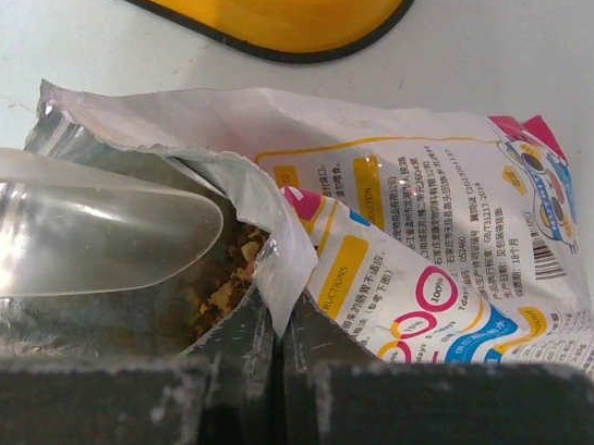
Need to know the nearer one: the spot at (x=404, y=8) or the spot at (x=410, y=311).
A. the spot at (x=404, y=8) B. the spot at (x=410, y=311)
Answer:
B
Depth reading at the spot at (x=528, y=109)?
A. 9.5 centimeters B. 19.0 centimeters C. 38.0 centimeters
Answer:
C
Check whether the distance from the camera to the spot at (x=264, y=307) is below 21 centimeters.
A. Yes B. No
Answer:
A
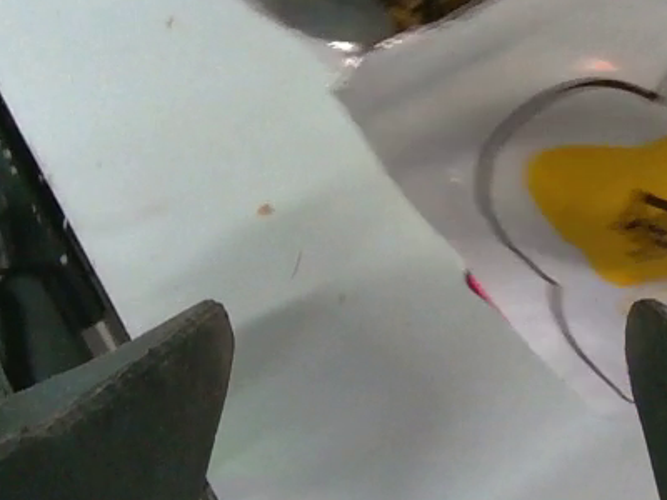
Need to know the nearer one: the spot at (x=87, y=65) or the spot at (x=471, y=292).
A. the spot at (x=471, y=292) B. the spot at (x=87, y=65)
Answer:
B
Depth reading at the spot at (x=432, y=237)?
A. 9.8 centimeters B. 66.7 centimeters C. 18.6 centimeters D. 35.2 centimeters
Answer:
D
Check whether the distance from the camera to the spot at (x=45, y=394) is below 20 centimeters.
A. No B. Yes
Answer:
B
